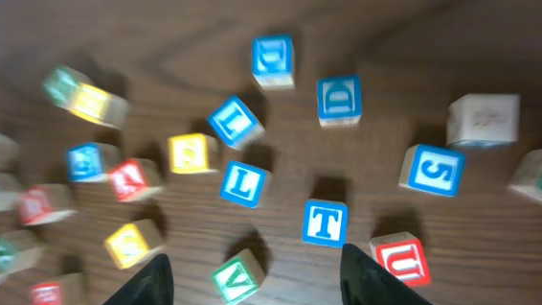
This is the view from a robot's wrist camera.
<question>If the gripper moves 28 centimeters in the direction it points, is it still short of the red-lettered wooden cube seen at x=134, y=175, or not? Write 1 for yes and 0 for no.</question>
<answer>0</answer>
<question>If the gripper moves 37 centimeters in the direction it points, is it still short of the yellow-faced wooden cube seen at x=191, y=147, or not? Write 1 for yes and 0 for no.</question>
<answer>0</answer>
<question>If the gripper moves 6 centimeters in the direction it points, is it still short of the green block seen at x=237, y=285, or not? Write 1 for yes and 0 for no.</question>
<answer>1</answer>
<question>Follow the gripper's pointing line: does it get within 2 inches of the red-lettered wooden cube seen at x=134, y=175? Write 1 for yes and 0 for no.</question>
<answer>0</answer>
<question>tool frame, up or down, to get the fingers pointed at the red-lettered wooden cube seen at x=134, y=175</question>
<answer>down</answer>
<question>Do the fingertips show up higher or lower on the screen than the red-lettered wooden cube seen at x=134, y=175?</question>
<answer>lower</answer>
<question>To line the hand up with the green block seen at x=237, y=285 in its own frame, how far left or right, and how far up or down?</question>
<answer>left by 0.9 centimeters and down by 11.3 centimeters</answer>
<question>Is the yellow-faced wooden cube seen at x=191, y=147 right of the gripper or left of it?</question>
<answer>left</answer>
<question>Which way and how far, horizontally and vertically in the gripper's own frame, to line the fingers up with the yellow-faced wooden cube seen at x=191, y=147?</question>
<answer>left by 4.7 centimeters and down by 2.3 centimeters</answer>
